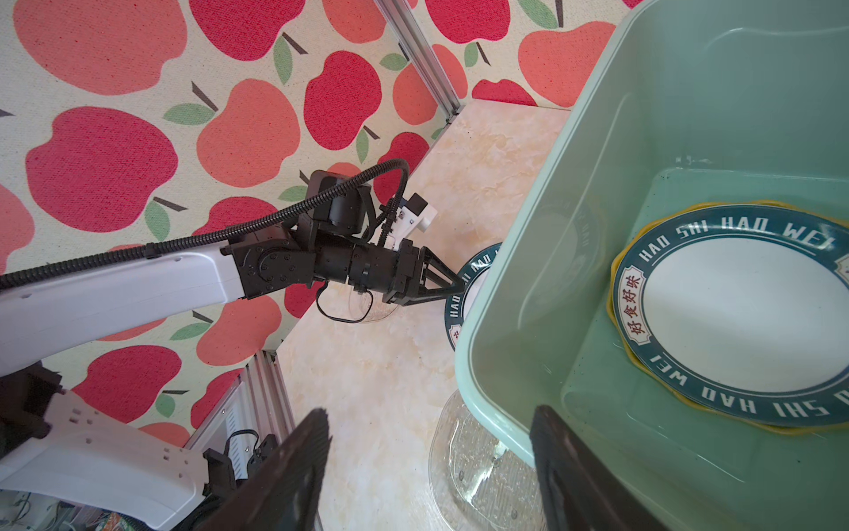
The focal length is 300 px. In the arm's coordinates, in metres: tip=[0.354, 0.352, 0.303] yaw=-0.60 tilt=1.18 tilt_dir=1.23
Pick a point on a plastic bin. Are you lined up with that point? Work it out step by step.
Plastic bin: at (712, 111)
Going straight down, the gripper lands at: (521, 449)
Gap right in the image ≈ 0.216 m
Gap up in the image ≈ 0.264 m
Image right, in the arm's axes = (cos(yaw), sin(yaw)) = (cos(-0.60), sin(-0.60)) = (0.825, -0.565)
Image up, in the arm's axes = (-sin(yaw), cos(yaw)) = (0.565, 0.825)
Move = gap right · image right + gap up · image up = 0.216 · (0.825, -0.565) + 0.264 · (0.565, 0.825) = (0.327, 0.096) m
New position = tip + move = (0.354, 0.352) + (0.327, 0.096) = (0.681, 0.448) m
Length of the move = √(0.327² + 0.096²) = 0.341 m
Lined up (within 0.02 m)? 0.341 ≥ 0.02, so no
